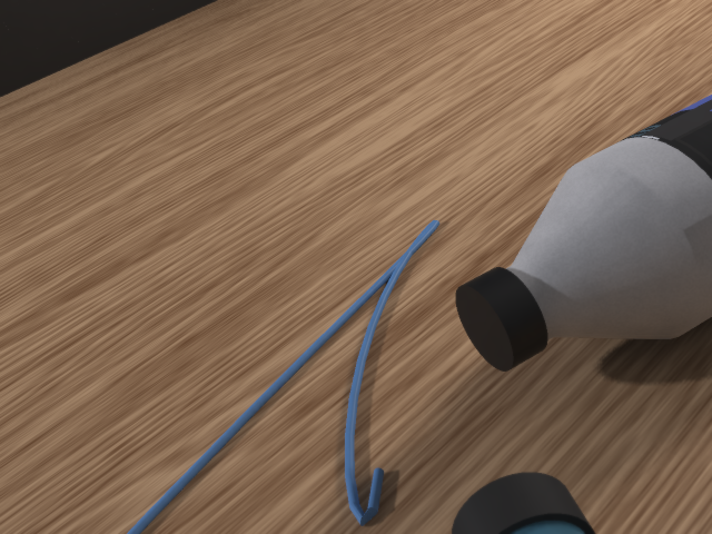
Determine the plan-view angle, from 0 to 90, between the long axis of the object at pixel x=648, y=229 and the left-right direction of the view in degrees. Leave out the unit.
27
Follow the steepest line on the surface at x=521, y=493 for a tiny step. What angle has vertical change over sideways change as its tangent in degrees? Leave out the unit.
8
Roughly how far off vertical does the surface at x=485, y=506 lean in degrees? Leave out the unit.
66
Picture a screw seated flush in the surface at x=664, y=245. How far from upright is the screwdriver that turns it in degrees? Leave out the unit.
64
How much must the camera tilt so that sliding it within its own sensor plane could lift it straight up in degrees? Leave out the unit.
30
